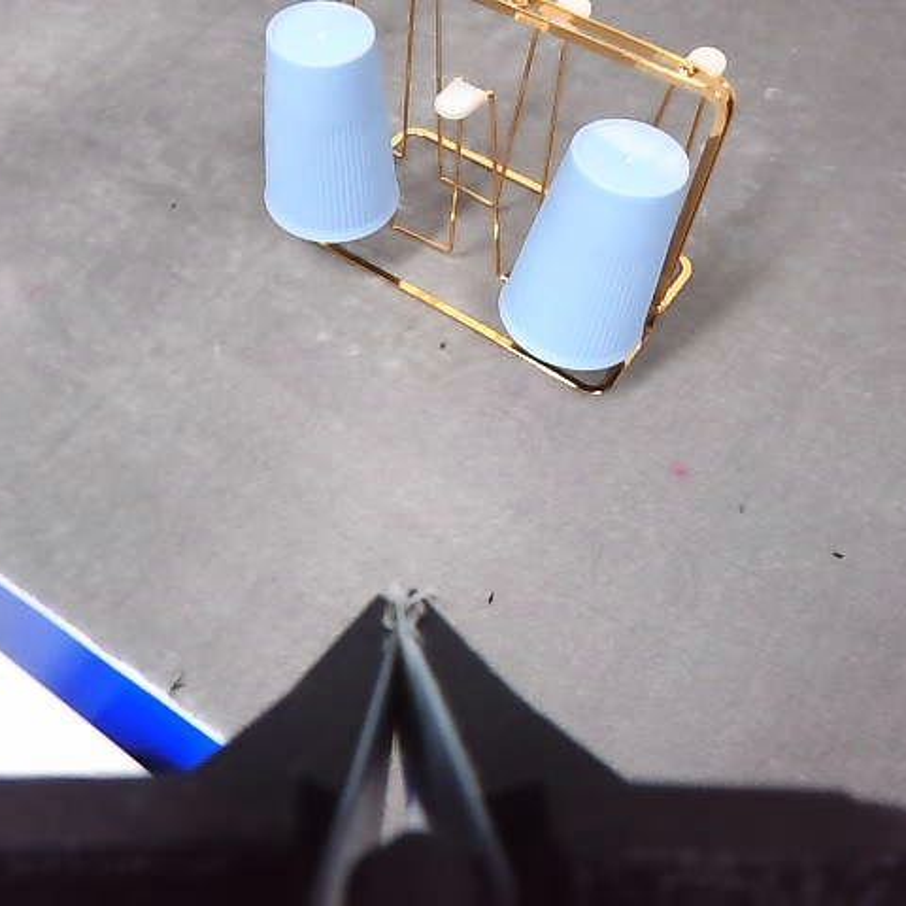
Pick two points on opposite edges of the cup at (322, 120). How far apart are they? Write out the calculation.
Actual span ~ 6.6 cm
Edge pixels: (265, 120), (387, 120)
Apparent span = 387 - 265 = 122 px
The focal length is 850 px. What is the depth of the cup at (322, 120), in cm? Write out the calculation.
Distance = focal length * actual span / apparent span = 850 * 6.6 / 122 = 46.0 cm
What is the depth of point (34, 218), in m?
0.567
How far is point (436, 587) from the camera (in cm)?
44.2
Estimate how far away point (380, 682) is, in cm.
10.1
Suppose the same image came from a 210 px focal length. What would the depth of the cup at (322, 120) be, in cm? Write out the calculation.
Distance = focal length * actual span / apparent span = 210 * 6.6 / 122 = 11.4 cm
